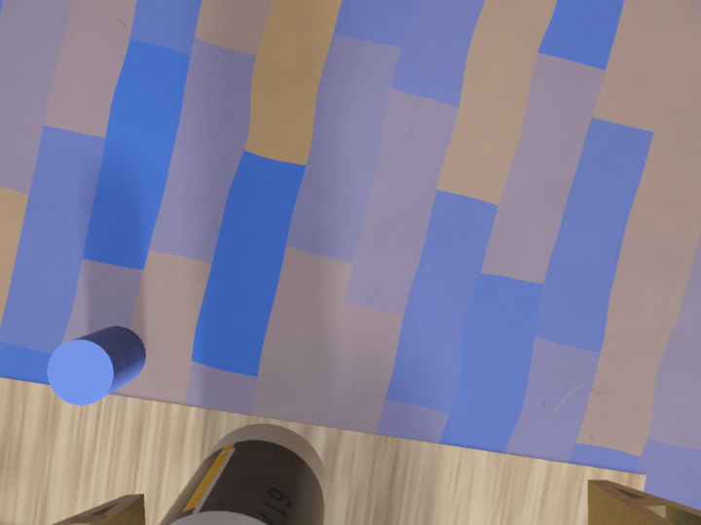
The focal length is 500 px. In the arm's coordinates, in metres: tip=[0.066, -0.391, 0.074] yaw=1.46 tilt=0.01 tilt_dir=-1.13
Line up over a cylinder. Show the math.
Cylinder: at (95, 365)
Where the gripper would land: (362, 408)
Error right in the image ≈ -0.083 m
Error up in the image ≈ 0.024 m
Image right, in the arm's axes = (cos(yaw), sin(yaw)) = (cos(1.46), sin(1.46)) = (0.111, 0.994)
Image up, in the arm's axes = (-sin(yaw), cos(yaw)) = (-0.994, 0.111)
Move = error right * image right + error up * image up = -0.083 * (0.111, 0.994) + 0.024 * (-0.994, 0.111) = (-0.033, -0.080) m
Target = tip + move = (0.066, -0.391) + (-0.033, -0.080) = (0.033, -0.471) m
Distance to move = sqrt((-0.033)^2 + (-0.080)^2) = 0.087 m
Lined up before the move (within 0.02 m)? 0.087 >= 0.02, so no
